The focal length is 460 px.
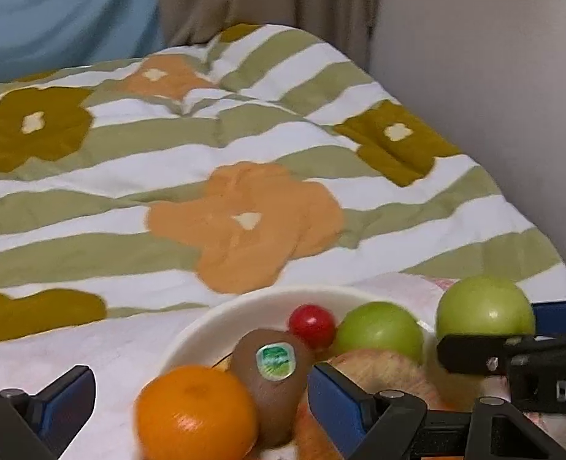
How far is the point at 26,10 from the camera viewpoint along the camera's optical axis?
3.535 feet

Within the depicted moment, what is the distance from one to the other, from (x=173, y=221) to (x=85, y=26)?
0.924 meters

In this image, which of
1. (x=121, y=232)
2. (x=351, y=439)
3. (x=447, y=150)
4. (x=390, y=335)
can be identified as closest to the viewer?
(x=351, y=439)

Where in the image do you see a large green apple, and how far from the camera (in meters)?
[485,306], 0.206 meters

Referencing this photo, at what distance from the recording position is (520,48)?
0.833m

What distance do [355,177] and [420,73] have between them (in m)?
0.628

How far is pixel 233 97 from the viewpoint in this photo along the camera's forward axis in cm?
89.4

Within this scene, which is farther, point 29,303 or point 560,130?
point 560,130

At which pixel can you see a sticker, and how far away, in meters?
(276, 360), 0.235 meters

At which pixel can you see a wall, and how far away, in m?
(546, 27), 0.752 m

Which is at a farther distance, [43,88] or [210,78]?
[210,78]

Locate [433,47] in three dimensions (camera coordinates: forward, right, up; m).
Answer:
(1.100, 0.410, 0.480)

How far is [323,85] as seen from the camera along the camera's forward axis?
0.965 meters

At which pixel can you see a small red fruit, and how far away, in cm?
(312, 325), 26.8 cm

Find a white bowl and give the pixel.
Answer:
(246, 309)

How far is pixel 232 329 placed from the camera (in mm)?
272

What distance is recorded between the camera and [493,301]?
0.677 feet

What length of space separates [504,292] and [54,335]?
0.298 meters

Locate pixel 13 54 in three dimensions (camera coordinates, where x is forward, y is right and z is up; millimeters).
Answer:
(1132, -778, 554)

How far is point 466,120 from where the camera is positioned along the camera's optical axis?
1066 mm

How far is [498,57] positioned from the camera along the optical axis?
90.3cm

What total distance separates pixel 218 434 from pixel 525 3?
987mm
